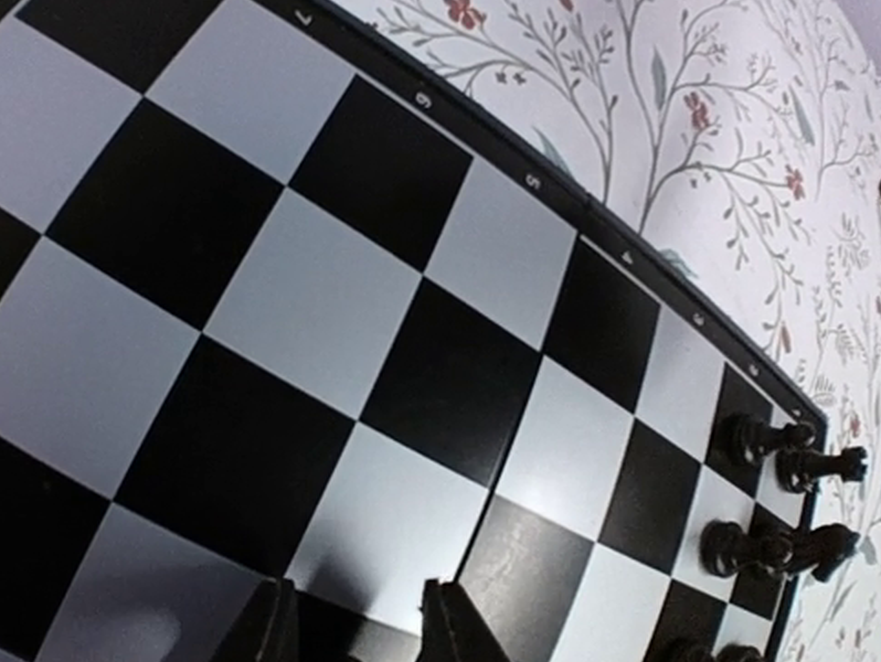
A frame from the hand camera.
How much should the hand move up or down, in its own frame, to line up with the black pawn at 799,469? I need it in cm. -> Down by 3 centimeters.
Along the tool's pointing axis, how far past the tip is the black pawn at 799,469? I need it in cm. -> 5 centimeters.
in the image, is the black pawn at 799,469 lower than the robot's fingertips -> No.
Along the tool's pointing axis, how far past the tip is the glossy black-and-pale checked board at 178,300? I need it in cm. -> 3 centimeters.
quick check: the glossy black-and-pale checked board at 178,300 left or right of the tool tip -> Left.
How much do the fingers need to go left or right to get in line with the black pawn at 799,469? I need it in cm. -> Right by 14 centimeters.
